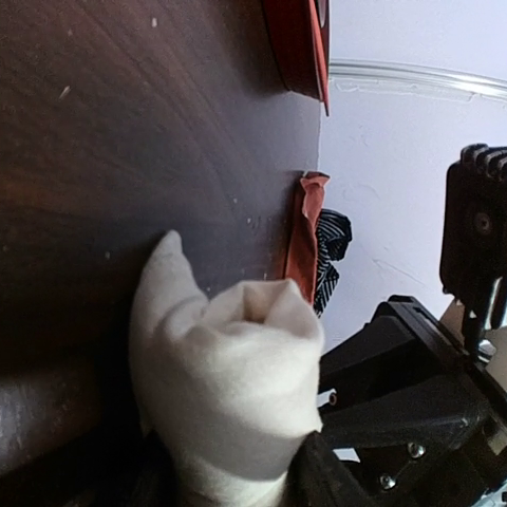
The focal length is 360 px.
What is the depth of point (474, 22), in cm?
51.0
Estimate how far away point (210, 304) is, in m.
0.086
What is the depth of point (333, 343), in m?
0.688
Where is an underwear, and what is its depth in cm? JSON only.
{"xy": [226, 386], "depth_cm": 6.5}
